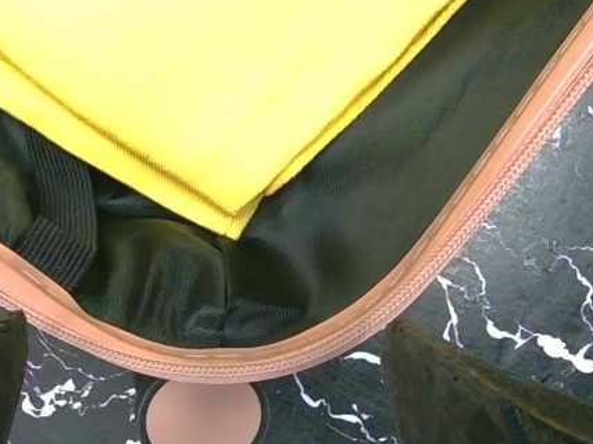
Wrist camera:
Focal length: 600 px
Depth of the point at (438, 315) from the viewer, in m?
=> 0.283 metres, roughly.
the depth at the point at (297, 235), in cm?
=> 23.3 centimetres.
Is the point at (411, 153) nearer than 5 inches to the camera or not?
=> No.
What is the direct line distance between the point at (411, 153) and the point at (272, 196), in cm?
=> About 6.6 centimetres apart.
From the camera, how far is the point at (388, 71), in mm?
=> I'd estimate 242 millimetres.
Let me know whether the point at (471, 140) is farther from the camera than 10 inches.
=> No.
